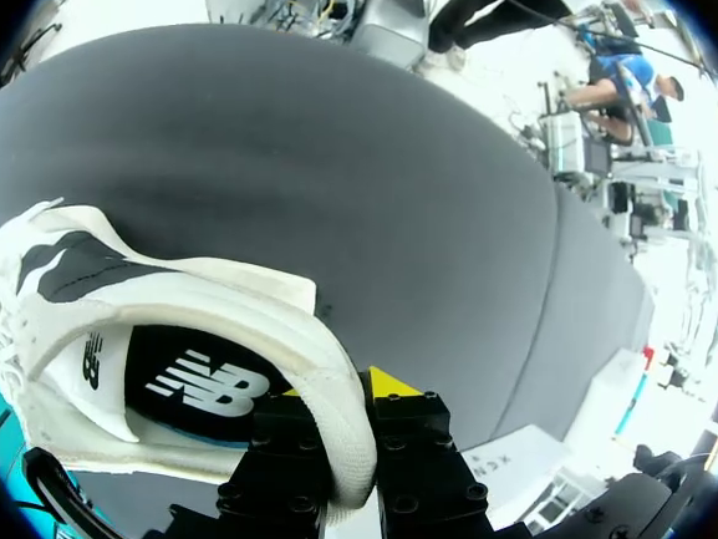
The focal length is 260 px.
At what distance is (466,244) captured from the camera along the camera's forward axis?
7.95 inches

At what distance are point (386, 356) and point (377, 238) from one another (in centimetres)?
8.9

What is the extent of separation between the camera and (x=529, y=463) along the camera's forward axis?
0.769ft

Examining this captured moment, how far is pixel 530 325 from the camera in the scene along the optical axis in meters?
0.258

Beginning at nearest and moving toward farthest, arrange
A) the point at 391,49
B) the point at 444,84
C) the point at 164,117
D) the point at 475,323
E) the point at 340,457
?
1. the point at 340,457
2. the point at 164,117
3. the point at 475,323
4. the point at 391,49
5. the point at 444,84

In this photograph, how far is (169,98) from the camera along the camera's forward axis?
0.111 m

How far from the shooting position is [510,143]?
209 mm

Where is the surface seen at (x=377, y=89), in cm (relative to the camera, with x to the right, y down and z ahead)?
(1.4, -13.1, 15.7)

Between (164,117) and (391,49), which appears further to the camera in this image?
(391,49)

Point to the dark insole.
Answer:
(199, 387)

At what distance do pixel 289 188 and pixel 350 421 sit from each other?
0.427 ft

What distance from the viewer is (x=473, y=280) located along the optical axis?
211 mm

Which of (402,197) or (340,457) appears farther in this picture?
(402,197)

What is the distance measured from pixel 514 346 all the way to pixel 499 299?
76 mm

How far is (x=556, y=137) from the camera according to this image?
1.150m

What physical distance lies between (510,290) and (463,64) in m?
1.392

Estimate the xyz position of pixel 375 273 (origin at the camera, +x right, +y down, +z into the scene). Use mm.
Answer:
(11, 3, 177)

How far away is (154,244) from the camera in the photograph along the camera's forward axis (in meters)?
0.125
